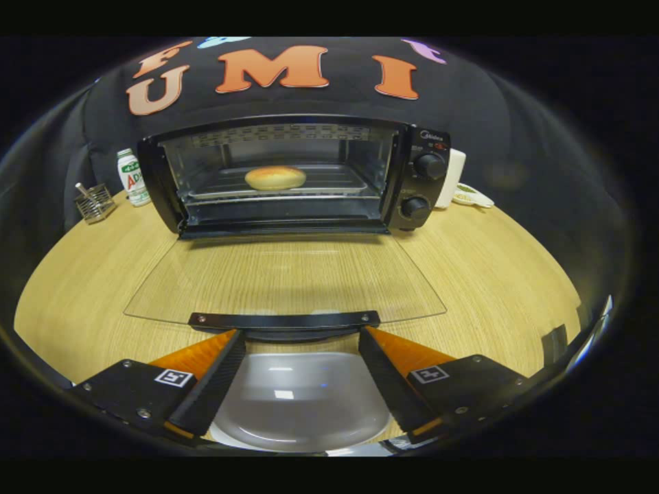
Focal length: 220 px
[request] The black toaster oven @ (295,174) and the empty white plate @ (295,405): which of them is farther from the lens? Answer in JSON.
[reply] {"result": "black toaster oven"}
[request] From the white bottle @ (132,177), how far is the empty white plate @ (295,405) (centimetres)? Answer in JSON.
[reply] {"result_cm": 60.4}
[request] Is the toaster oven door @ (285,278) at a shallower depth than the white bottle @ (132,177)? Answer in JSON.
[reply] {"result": true}
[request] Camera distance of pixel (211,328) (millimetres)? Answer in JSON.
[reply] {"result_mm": 145}
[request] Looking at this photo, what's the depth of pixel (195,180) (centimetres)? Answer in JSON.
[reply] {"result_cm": 26.3}
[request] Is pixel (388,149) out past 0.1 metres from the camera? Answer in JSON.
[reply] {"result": true}
